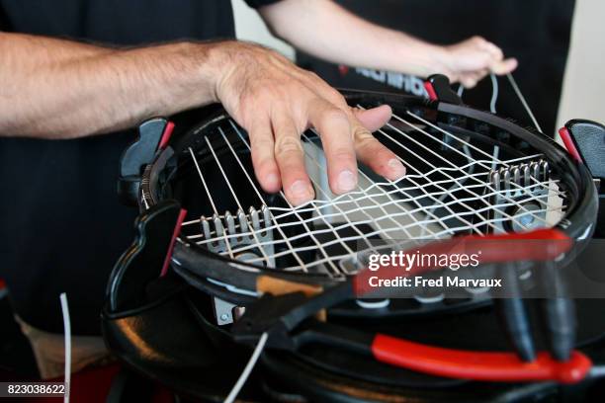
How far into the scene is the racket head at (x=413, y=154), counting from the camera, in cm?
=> 55.2 centimetres
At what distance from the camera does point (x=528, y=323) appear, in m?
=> 0.359 metres
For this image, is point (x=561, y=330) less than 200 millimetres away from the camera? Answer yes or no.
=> no
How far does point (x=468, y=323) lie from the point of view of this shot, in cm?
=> 40.1 centimetres
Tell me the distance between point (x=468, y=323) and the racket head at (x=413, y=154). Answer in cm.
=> 17.6 centimetres
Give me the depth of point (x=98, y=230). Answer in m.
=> 0.716 metres
